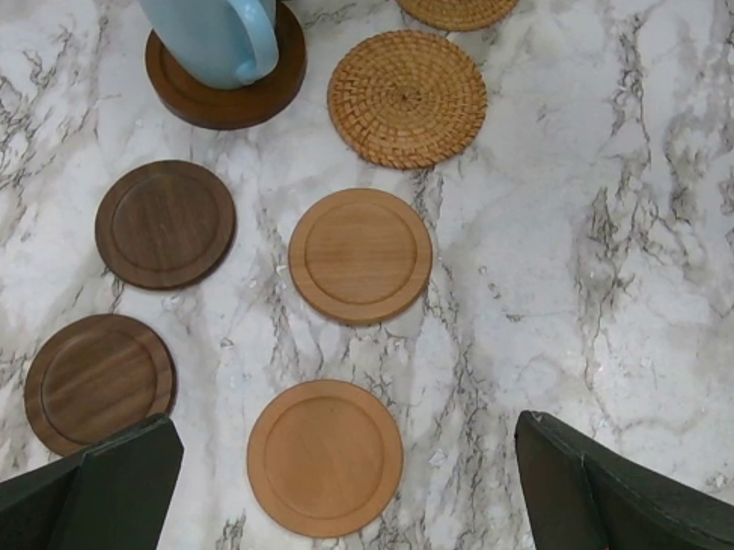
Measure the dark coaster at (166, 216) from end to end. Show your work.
Real span: about 8.9 cm
Edge pixels: (95, 225), (234, 225)
Apparent span = 234 - 95 = 139 px
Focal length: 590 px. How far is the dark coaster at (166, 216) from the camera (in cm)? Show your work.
Distance = focal length * real span / apparent span = 590 * 8.9 / 139 = 37.8 cm
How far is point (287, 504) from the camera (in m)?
0.334
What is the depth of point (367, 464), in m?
0.339
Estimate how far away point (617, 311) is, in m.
0.368
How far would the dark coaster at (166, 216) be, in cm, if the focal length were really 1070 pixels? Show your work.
Distance = focal length * real span / apparent span = 1070 * 8.9 / 139 = 68.5 cm
